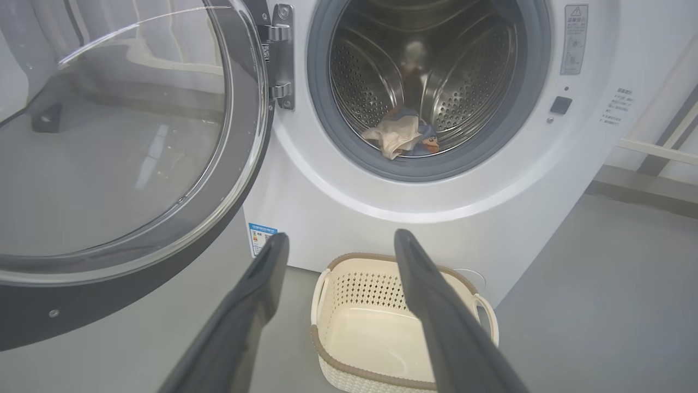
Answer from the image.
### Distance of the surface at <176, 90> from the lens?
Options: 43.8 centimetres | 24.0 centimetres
24.0 centimetres

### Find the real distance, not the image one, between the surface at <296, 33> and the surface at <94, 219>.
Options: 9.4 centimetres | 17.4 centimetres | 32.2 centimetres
32.2 centimetres

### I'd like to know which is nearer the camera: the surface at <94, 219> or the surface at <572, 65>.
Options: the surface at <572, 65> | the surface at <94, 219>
the surface at <94, 219>

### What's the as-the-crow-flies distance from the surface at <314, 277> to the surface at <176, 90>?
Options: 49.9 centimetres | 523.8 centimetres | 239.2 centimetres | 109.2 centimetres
49.9 centimetres

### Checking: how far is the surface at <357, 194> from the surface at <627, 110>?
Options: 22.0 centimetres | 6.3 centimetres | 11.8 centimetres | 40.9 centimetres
40.9 centimetres

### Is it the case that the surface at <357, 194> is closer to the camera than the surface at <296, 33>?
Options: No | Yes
No

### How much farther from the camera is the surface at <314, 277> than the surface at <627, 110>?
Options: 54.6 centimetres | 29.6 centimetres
29.6 centimetres

